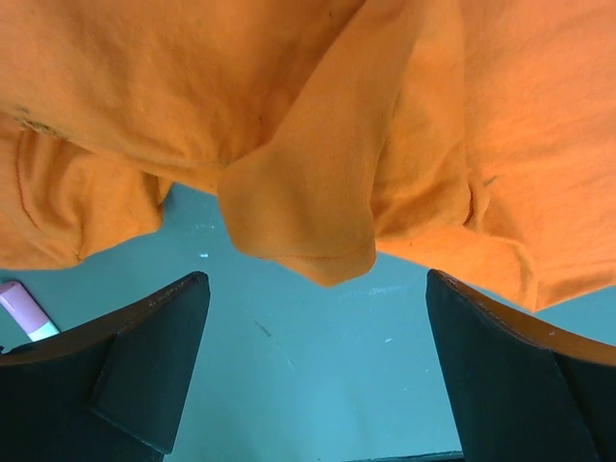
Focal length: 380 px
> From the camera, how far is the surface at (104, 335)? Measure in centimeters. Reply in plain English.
Relative to the camera, the surface at (104, 335) sits at a depth of 8 centimeters.
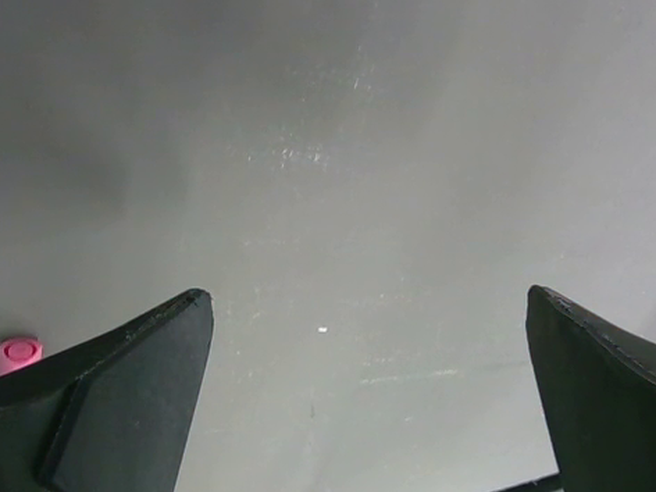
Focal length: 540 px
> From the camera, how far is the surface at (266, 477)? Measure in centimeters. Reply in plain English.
Relative to the camera, the surface at (266, 477) sits at a depth of 31 centimeters.
